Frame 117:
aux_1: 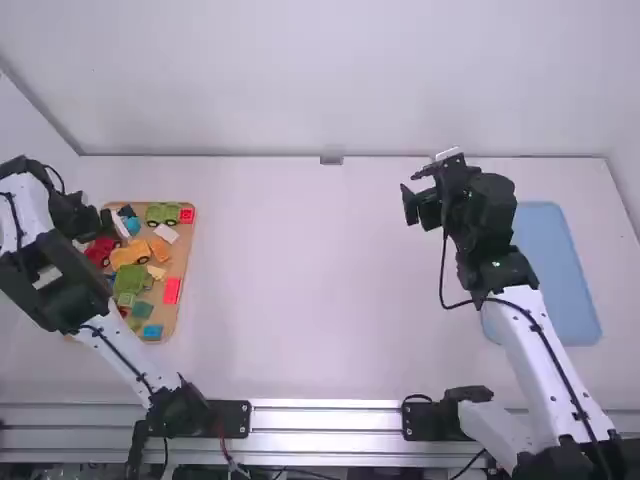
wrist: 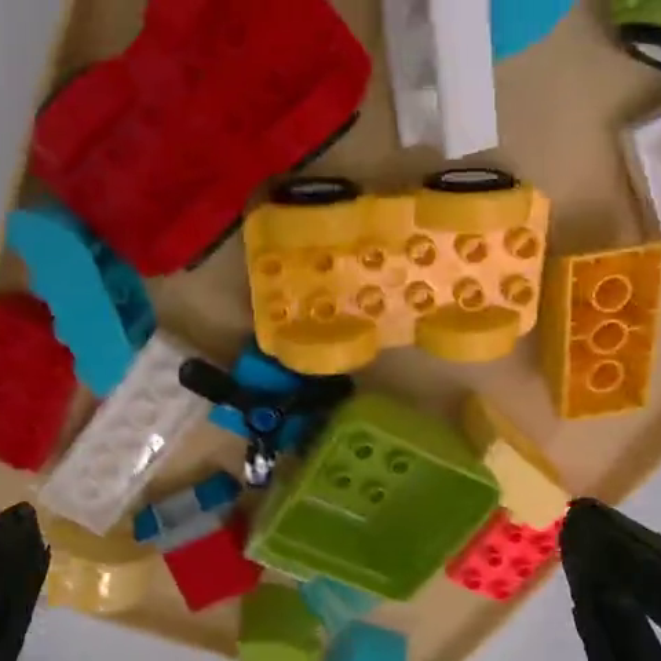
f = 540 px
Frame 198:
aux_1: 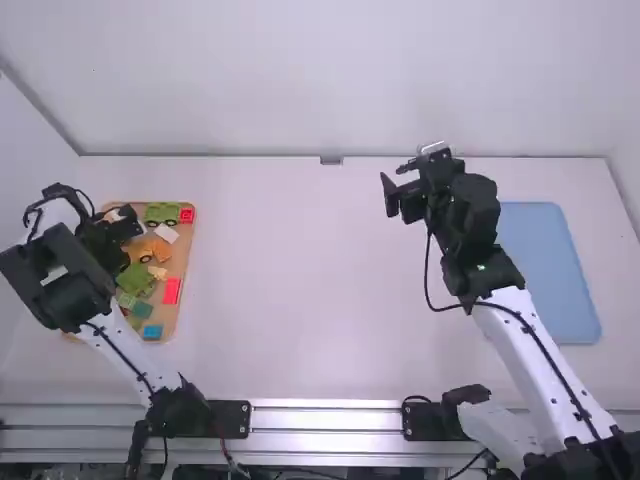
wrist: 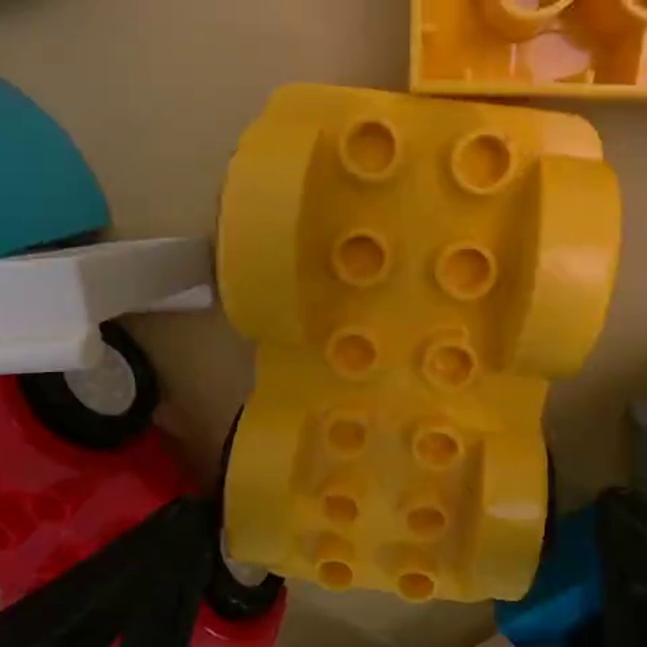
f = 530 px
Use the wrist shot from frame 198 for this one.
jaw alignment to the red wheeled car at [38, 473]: Left: 0.07 m, up: 0.00 m
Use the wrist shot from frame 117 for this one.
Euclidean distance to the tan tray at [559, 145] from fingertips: 0.16 m
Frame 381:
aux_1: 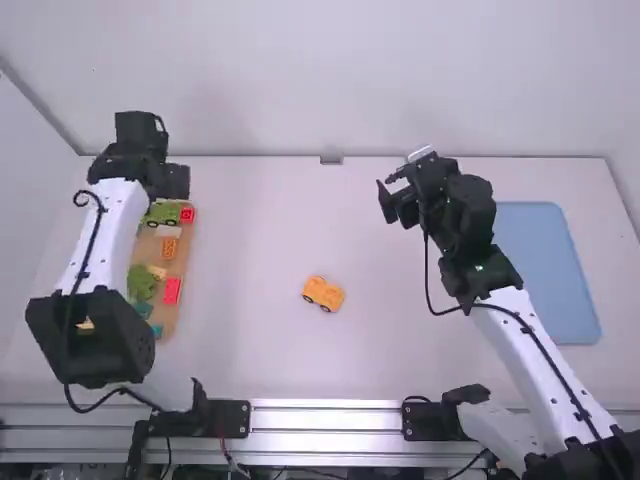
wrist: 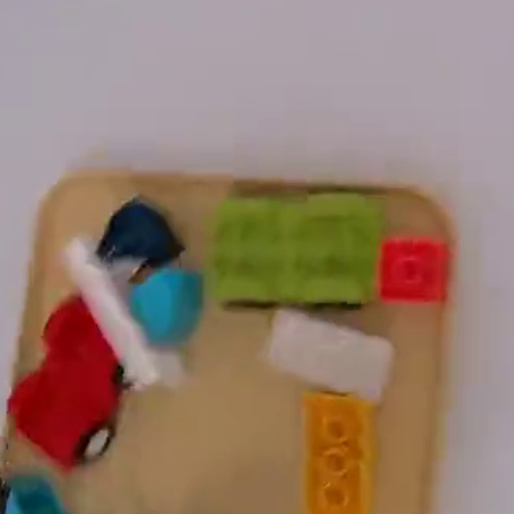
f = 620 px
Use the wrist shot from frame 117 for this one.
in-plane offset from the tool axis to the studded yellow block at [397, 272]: Right: 0.03 m, up: 0.01 m
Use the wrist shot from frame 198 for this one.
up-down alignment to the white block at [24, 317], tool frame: Up: 0.04 m
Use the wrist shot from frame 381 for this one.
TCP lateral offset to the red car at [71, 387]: Left: 0.13 m
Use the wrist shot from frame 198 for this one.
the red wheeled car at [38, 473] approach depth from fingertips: 0.01 m
